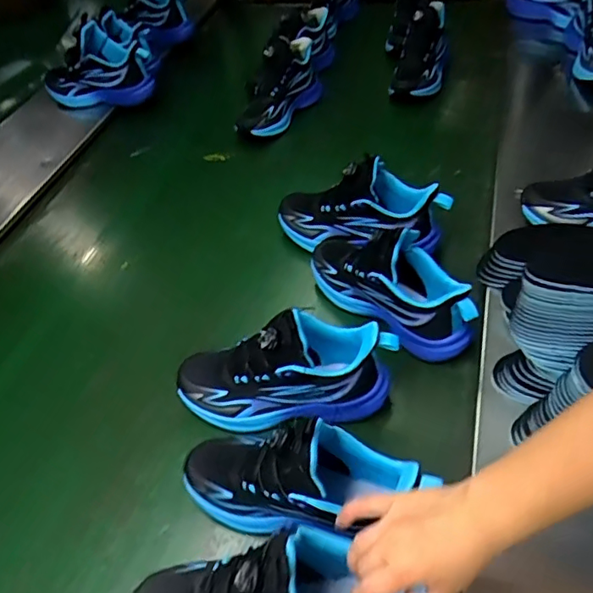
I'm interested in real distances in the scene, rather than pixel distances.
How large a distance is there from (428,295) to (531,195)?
19.7cm

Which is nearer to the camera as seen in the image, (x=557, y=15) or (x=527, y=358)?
(x=527, y=358)

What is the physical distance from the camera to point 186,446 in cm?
60.4

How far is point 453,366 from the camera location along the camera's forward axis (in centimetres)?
63.1

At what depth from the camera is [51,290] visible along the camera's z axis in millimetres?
849

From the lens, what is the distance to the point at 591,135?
1.201 m

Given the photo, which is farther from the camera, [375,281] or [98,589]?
[375,281]

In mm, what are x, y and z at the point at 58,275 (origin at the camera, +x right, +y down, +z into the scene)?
(-382, -33, 858)

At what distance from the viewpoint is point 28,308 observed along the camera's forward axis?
830 mm

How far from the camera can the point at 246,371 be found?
57.5 cm

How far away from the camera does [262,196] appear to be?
1006 millimetres

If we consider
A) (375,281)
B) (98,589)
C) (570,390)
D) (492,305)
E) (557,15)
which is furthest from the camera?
(557,15)

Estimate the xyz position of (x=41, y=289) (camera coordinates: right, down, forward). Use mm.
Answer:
(-404, -11, 847)

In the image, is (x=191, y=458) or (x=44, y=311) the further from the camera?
(x=44, y=311)

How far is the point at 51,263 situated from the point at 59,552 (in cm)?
47.0

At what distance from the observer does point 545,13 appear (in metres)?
1.049

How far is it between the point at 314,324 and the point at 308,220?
0.748ft

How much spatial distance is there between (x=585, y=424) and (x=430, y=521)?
126 mm

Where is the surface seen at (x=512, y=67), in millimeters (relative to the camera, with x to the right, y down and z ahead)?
(414, -439, 1026)

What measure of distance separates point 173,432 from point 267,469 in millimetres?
186

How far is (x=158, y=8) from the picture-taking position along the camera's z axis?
47.60 inches

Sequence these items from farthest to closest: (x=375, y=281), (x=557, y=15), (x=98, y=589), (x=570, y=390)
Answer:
1. (x=557, y=15)
2. (x=375, y=281)
3. (x=98, y=589)
4. (x=570, y=390)

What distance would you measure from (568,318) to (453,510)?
21.4 cm
